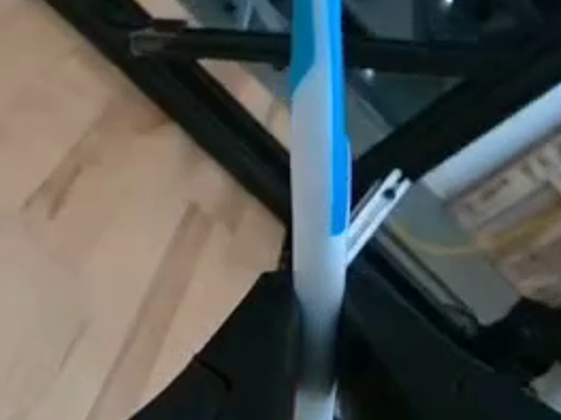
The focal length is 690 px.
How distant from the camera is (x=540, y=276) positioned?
140.48 inches

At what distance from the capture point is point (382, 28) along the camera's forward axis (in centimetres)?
97.3

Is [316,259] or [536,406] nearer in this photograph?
[536,406]

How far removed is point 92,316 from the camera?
39.6cm

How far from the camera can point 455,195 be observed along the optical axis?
137.15 inches

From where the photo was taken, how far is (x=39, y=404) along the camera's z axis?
340mm

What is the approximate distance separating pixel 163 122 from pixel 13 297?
0.23 m

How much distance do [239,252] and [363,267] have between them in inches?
5.57

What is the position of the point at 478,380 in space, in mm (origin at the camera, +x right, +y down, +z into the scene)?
(20, 17, 72)

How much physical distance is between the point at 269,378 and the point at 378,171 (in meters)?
0.51

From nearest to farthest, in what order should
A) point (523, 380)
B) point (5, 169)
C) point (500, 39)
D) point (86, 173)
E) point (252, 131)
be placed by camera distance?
point (5, 169), point (86, 173), point (500, 39), point (252, 131), point (523, 380)

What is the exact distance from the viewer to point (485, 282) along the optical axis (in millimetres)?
3461

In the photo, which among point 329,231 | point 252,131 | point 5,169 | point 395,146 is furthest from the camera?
point 252,131

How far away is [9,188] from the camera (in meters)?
0.40

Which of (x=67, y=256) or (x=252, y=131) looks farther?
(x=252, y=131)

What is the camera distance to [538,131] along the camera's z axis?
128.11 inches

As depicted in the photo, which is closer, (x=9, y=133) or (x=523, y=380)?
(x=9, y=133)

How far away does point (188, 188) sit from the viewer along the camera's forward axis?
0.54 meters

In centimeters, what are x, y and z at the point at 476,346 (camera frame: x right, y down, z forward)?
(19.1, 13.3, 68.9)

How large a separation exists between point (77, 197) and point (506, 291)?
3.43 metres

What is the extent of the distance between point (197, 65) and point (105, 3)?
98mm

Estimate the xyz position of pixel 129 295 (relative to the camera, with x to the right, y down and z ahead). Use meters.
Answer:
(-0.095, 0.053, 0.428)
